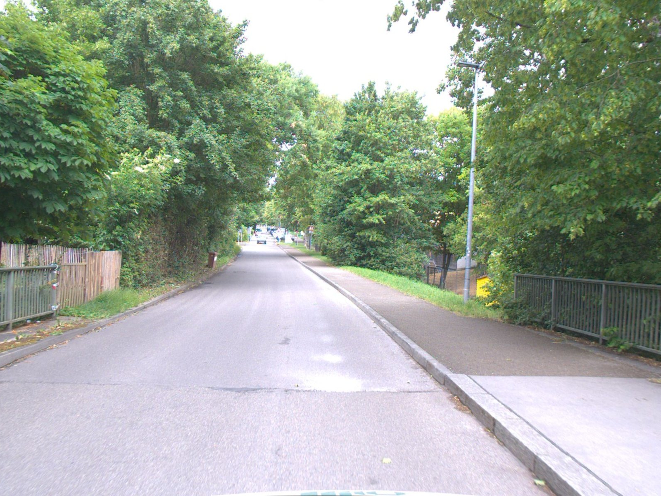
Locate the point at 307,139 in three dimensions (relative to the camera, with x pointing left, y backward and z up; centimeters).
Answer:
(198, -5740, 894)

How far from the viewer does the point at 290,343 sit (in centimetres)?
1098

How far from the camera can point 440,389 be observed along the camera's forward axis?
7.47 m

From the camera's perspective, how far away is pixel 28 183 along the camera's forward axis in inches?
444

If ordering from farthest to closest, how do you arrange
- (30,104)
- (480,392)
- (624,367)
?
(30,104) > (624,367) > (480,392)

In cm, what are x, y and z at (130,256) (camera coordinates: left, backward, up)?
(555, -1843, -22)

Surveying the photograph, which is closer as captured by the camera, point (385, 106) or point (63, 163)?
point (63, 163)

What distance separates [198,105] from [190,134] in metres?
1.66

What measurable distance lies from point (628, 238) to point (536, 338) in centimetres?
265

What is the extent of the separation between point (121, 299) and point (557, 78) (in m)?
10.6

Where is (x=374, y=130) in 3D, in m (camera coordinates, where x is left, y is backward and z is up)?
(-2.88, -43.20, 7.23)

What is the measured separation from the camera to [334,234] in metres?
47.1

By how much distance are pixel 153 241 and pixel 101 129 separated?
8.47 m

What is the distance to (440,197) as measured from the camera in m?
49.4

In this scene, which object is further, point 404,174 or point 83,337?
point 404,174

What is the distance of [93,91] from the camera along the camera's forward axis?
40.2 feet

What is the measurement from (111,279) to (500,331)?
1002 centimetres

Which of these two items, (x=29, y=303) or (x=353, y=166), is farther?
(x=353, y=166)

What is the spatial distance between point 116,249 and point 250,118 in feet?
34.9

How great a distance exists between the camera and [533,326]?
44.6ft

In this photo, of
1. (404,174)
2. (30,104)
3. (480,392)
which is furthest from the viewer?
(404,174)

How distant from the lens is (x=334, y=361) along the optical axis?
934cm

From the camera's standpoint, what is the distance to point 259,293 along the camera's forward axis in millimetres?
23423
